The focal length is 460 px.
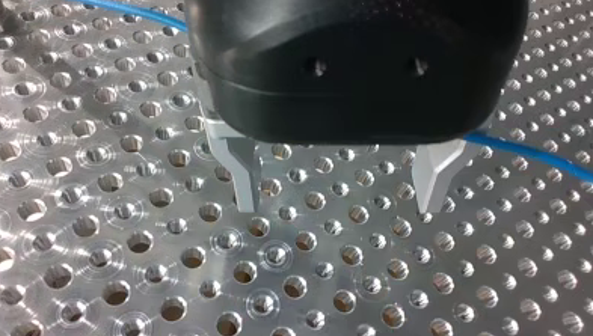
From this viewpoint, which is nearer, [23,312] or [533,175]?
[23,312]

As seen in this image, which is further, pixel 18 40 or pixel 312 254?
pixel 18 40

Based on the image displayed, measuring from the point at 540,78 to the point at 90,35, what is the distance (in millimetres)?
255

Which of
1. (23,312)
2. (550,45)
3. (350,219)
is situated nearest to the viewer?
(23,312)

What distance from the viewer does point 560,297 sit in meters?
0.200

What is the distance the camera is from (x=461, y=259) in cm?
19.9

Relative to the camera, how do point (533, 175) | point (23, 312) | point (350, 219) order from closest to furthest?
point (23, 312), point (350, 219), point (533, 175)

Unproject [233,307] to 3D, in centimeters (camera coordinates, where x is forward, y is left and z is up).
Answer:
(16.6, 2.3, -5.1)

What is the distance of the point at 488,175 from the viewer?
0.229m

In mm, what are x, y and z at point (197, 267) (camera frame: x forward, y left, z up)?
(173, 38, -38)

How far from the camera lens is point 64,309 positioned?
0.506 feet

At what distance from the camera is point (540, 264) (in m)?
0.207

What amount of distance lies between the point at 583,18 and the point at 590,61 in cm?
4.9

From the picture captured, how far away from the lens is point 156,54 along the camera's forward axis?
225mm

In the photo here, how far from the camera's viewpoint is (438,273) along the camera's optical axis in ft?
0.632

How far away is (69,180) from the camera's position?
179mm

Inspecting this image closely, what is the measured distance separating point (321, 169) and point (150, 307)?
93 mm

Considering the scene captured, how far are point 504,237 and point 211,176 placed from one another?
0.447 feet

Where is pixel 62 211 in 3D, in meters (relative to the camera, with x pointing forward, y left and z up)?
(0.172, 0.087, -0.016)

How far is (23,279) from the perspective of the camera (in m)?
0.156

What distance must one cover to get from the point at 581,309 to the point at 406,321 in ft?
0.279

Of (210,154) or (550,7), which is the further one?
(550,7)
